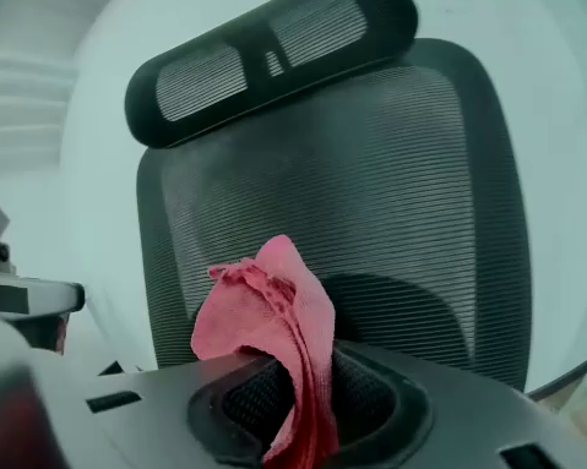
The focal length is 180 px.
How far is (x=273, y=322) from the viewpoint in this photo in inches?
3.68

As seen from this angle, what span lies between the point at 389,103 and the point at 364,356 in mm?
210

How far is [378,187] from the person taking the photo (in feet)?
0.478

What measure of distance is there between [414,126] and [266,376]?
0.707 ft

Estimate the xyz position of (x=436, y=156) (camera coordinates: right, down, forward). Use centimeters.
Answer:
(12.2, -7.2, 12.8)

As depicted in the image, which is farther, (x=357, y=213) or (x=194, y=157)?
(x=194, y=157)

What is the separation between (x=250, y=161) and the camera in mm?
206

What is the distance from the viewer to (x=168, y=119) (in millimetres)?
209

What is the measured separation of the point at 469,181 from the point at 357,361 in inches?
6.60

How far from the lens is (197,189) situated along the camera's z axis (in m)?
0.230

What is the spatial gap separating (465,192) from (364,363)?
0.155 metres

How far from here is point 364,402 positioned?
0.057 m

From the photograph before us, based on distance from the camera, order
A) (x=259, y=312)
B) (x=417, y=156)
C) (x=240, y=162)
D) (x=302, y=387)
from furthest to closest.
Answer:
(x=240, y=162), (x=417, y=156), (x=259, y=312), (x=302, y=387)

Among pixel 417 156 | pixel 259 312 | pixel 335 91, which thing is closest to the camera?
pixel 259 312

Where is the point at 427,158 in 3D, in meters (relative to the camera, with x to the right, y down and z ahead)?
(0.113, -0.069, 0.131)

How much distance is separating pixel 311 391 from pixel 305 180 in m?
0.168

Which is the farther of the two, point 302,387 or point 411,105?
point 411,105

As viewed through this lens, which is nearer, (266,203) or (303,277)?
(303,277)

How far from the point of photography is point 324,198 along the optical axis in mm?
164

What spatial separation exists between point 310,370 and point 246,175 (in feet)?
0.631

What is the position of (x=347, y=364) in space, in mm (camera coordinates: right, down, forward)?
(23, 59, 69)

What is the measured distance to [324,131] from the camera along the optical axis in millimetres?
174

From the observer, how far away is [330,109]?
171mm
